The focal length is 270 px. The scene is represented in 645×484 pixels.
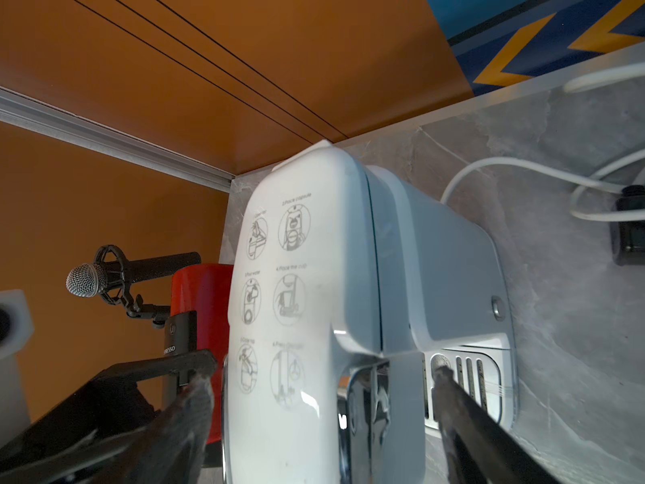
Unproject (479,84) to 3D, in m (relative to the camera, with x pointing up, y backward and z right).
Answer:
(0.180, -0.328, 0.192)

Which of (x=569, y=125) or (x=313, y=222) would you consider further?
(x=569, y=125)

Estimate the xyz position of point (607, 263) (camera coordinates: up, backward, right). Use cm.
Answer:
(-1.7, -22.9, 24.1)

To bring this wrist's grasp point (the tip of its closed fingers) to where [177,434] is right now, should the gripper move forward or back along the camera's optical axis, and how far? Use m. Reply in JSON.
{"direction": "back", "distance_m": 0.023}

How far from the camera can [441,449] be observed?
0.291 metres

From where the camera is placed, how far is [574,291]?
0.784 ft

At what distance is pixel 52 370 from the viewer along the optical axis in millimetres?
519

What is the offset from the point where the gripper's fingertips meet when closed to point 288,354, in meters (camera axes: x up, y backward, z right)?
(0.001, -0.029, -0.017)

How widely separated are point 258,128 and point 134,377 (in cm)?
40.8

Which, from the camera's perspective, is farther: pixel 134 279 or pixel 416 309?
pixel 134 279

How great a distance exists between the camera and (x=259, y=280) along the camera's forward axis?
0.496 feet

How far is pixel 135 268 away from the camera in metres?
0.496

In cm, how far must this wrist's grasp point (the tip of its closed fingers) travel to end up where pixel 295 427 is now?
3.4

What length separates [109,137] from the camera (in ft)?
1.837

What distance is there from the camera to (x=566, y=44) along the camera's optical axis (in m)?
0.263

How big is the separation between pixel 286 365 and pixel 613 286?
276 mm

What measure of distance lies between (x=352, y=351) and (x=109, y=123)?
662mm

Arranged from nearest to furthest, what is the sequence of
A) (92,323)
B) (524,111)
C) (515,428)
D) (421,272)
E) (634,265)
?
(421,272) < (634,265) < (515,428) < (524,111) < (92,323)

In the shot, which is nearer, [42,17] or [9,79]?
[42,17]

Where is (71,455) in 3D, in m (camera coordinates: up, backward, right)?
(-0.081, -0.113, -0.103)

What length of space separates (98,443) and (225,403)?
5.5cm

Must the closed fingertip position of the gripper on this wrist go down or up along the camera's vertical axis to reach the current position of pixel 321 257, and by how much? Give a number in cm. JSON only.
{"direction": "up", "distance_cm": 4.3}

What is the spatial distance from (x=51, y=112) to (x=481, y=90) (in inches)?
28.26

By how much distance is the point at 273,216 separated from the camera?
0.154 meters

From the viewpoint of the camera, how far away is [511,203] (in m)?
0.282

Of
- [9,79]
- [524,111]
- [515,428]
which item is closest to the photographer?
[515,428]

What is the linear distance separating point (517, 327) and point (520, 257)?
0.207 ft
